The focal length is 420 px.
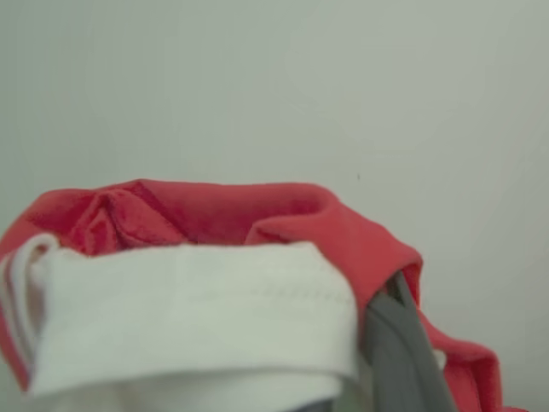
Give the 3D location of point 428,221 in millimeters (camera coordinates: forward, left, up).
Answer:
(662, -254, -25)

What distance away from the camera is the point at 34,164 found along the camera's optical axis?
0.748 m

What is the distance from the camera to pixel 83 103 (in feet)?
2.361

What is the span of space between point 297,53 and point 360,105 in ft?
0.405

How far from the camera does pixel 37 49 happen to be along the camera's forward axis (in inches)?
28.17

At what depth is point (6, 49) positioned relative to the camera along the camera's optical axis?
0.723 m

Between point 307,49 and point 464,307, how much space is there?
0.502m

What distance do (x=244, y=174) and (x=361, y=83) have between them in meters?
0.236

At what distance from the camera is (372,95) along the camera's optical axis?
0.644 metres

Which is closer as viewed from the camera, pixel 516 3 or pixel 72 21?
pixel 516 3

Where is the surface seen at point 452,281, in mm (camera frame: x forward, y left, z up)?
(672, -302, -129)

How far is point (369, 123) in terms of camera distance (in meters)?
0.652

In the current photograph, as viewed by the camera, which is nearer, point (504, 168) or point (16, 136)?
point (504, 168)

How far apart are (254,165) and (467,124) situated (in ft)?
1.146

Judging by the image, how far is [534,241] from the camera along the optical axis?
636 millimetres

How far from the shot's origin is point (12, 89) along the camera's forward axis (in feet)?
2.404

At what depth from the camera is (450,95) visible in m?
0.622

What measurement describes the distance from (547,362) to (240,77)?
0.726m

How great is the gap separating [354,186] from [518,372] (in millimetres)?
458

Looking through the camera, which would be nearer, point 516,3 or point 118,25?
point 516,3

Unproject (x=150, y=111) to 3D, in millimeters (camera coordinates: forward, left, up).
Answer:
(705, 189, 147)
